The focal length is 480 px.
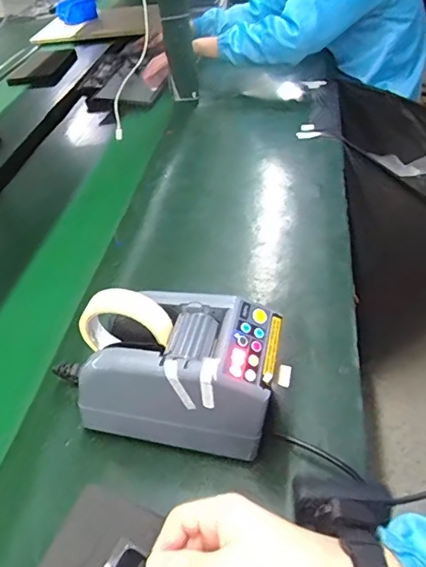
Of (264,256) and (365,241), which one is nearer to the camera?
(264,256)

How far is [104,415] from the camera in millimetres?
521

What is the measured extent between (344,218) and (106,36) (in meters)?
1.315

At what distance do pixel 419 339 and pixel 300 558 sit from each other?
3.972 ft

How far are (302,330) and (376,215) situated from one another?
0.532m

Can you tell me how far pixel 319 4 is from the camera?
1111 millimetres

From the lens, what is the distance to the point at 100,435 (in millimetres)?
542

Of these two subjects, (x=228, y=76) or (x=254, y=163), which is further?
(x=228, y=76)

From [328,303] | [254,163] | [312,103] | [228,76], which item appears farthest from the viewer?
[228,76]

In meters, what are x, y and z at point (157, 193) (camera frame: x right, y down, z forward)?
(-0.106, -0.171, 0.905)

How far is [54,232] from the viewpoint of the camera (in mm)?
847

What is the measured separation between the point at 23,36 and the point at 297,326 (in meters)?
2.115

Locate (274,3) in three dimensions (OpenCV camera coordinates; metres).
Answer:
(0.183, -0.831, 1.397)

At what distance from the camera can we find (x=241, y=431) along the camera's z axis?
1.551 feet

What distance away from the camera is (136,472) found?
0.527 meters

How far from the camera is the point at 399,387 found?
134.7 cm

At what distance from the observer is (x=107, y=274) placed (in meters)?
0.741

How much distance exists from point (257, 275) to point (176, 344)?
287 mm

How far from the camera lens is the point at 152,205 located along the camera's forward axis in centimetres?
88.4

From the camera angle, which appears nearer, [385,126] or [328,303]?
[328,303]

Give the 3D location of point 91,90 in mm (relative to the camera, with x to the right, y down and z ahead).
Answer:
(-337, -539, 1308)

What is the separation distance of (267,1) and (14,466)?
143.5 centimetres

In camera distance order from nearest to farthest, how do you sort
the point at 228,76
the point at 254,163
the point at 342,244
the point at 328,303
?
the point at 328,303, the point at 342,244, the point at 254,163, the point at 228,76
